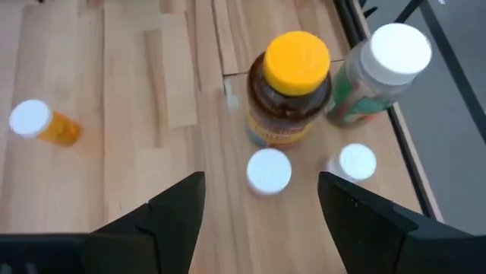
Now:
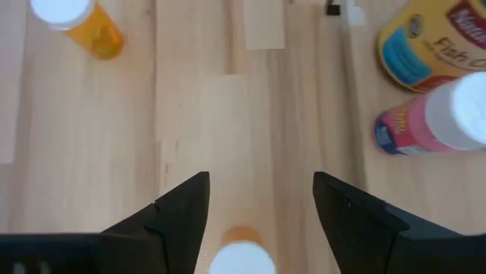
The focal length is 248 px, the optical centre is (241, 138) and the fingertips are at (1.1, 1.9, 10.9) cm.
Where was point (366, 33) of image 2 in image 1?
[240, 114]
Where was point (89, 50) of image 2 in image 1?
[54, 143]
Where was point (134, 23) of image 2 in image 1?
[87, 118]
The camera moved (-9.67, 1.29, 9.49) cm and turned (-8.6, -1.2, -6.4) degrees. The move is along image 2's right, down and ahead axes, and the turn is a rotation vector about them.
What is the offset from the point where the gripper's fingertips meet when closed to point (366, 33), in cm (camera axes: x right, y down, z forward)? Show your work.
Same point in image 1: (240, 114)
Lens distortion: small
With the camera's turn undone = (240, 114) rotated by (8.6, 1.2, 6.4) degrees = (250, 76)
Parallax in x = 250 - 366 = -116 px
Pixels from centre = 250 - 241 = 9 px
Depth = (focal length * move right - pixels from centre * move ahead) / parallax = (248 * (-9.67) - 9 * 9.49) / (-116) = (-2398.16 - 85.41) / (-116) = -2483.57 / (-116) = 21.4 cm
Right of the camera = (x - centre x) * depth / focal length = (366 - 241) * 21.4 / 248 = 10.8 cm
Down from the camera = (y - centre y) * depth / focal length = (33 - 138) * 21.4 / 248 = -9.1 cm
From the fingertips = (right, down, depth) - fingertips = (10.8, -9.1, 21.4) - (1.1, 1.9, 10.9) = (9.7, -11.0, 10.5) cm
Between the fingers? no
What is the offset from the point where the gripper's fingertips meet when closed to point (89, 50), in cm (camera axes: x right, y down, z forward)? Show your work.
Same point in image 1: (54, 143)
Lens distortion: small
With the camera's turn undone = (54, 143) rotated by (8.6, 1.2, 6.4) degrees = (62, 85)
Parallax in y = 85 - 50 = 35 px
Pixels from centre = 85 - 138 = -53 px
Depth = (focal length * move down - pixels from centre * move ahead) / parallax = (248 * 1.29 - (-53) * 9.49) / 35 = (319.92 - (-502.97)) / 35 = 822.89 / 35 = 23.5 cm
Right of the camera ≈ -14.6 cm
Down from the camera ≈ -8.4 cm
From the fingertips = (right, down, depth) - fingertips = (-14.6, -8.4, 23.5) - (1.1, 1.9, 10.9) = (-15.7, -10.3, 12.6) cm
Between the fingers? no
